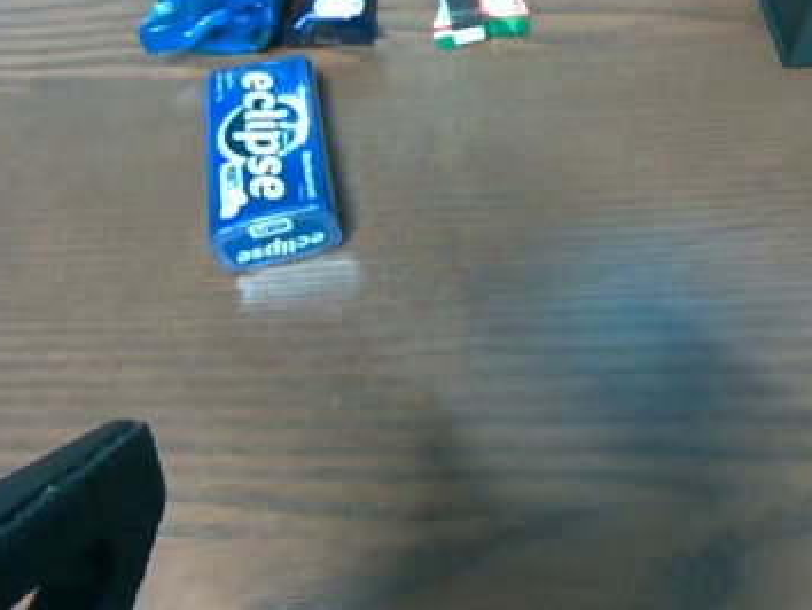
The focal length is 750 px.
The gum packet located at <271, 163> has a width of 1.5 inches.
